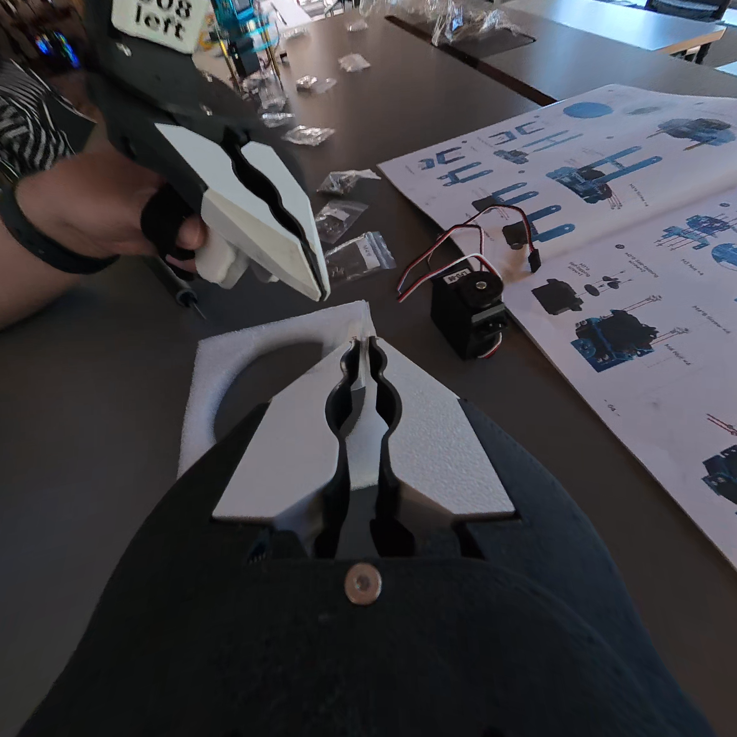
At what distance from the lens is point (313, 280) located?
146 millimetres

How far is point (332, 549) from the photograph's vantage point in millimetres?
143

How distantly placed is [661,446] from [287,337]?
0.695ft

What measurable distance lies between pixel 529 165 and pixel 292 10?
320.7 cm

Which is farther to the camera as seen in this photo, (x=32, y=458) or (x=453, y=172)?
(x=453, y=172)

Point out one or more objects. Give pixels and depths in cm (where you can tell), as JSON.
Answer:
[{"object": "open assembly manual", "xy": [598, 223], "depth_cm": 22.3}, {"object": "black servo motor", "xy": [470, 315], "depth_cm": 15.6}, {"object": "small clear plastic bag", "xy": [359, 258]}, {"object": "dark desk", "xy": [99, 379], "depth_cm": 22.0}]

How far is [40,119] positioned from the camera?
4.415 feet

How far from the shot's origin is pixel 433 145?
33.2cm

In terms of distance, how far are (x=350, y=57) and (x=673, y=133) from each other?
1.678ft

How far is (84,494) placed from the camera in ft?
0.575

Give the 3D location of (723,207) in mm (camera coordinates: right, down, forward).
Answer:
(249, -113, 217)

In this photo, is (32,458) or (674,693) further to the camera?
(32,458)

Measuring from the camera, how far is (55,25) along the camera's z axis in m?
4.223

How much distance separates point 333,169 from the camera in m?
0.335

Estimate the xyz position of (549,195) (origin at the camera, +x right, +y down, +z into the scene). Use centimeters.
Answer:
(14.0, -13.4, 24.0)

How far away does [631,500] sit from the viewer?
13.7cm

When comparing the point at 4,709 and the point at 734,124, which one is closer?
the point at 4,709

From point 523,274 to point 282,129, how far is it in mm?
388
